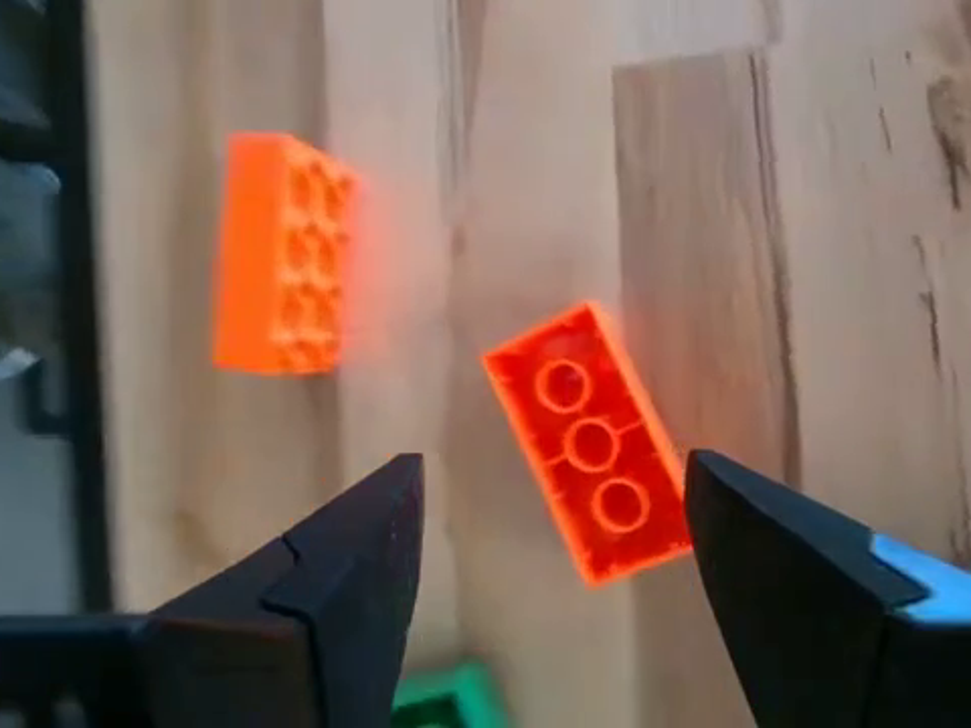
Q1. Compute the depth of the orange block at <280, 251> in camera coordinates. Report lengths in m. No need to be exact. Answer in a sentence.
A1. The distance from the camera to the orange block at <280, 251> is 0.17 m.

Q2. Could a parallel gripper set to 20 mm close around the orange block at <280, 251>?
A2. No

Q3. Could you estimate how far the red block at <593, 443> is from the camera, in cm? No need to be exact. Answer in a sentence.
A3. Along the camera's viewing axis, the red block at <593, 443> is 16 cm out.

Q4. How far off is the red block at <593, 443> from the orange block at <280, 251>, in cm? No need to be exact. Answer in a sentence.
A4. The real-world distance between the orange block at <280, 251> and the red block at <593, 443> is approximately 9 cm.

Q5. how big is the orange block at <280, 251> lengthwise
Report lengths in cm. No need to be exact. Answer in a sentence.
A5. The overall length of the orange block at <280, 251> works out to 6 cm.

